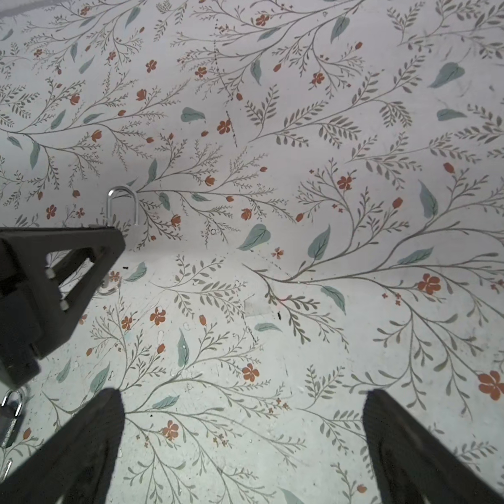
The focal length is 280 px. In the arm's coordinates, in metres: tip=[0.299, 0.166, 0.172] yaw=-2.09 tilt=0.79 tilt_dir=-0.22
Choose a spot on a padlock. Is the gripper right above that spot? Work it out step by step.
Padlock: at (7, 415)
Where the gripper would land: (295, 361)
Offset right in the image ≈ -0.295 m
Offset up in the image ≈ -0.052 m
Image right, in the arm's axes = (cos(yaw), sin(yaw)) = (cos(-2.09), sin(-2.09)) = (-0.496, -0.868)
Image up, in the arm's axes = (-sin(yaw), cos(yaw)) = (0.868, -0.496)
Move = offset right · image right + offset up · image up = -0.295 · (-0.496, -0.868) + (-0.052) · (0.868, -0.496) = (0.101, 0.282) m
Goal = tip + move = (0.299, 0.166) + (0.101, 0.282) = (0.400, 0.448) m
Distance to move = √(0.101² + 0.282²) = 0.300 m
Lined up (within 0.02 m)? 0.300 ≥ 0.02, so no
